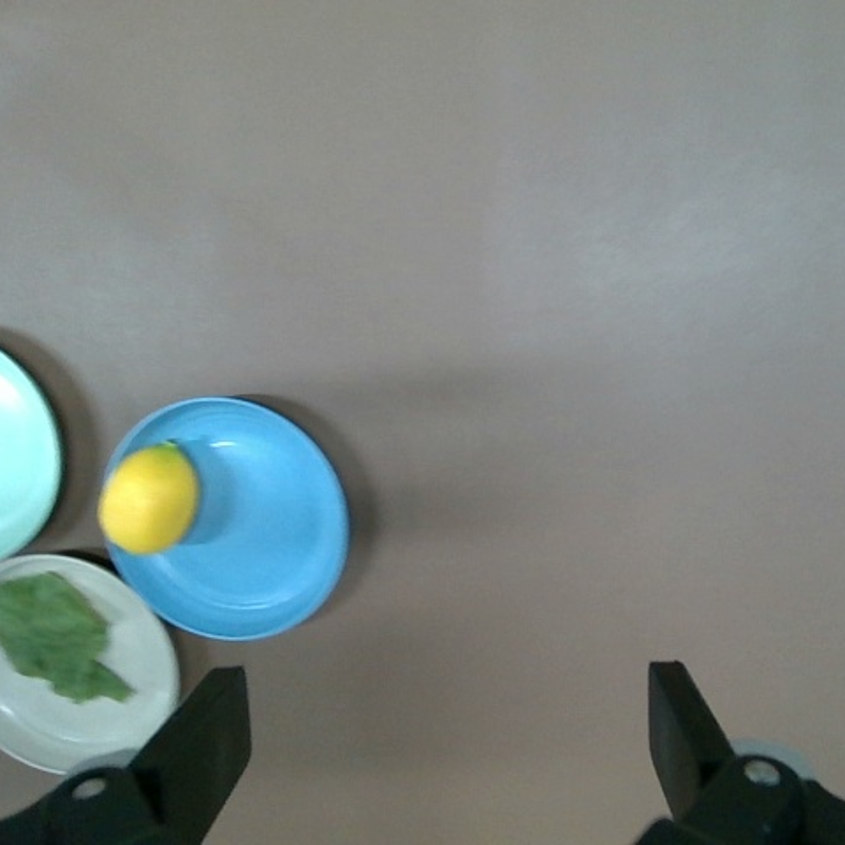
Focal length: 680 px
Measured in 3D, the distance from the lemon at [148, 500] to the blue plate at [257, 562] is 9.9 centimetres.
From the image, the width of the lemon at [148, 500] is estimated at 7.5 centimetres.
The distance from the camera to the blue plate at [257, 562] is 55.0 centimetres.
